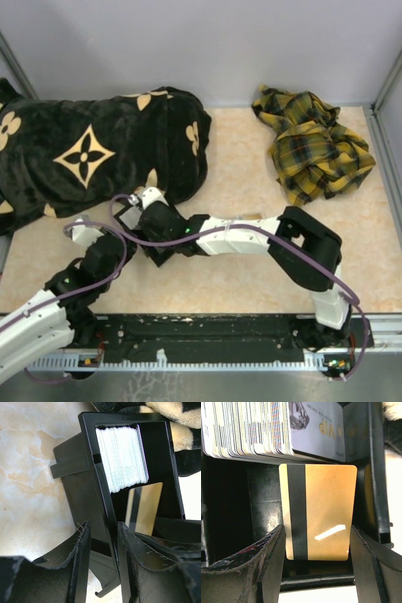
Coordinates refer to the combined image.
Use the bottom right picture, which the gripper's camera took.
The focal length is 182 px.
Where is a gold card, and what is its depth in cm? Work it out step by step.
Pixel: (327, 506)
Opposite edges: (282, 512), (352, 512)
Size in pixels = 352 - 282 = 70 px
Physical size: about 5.3 cm
Depth = focal length * physical size / size in pixels = 182 * 5.3 / 70 = 13.8 cm
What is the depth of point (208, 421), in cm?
10.5
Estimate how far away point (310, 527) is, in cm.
14.2
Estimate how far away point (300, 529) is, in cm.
14.2
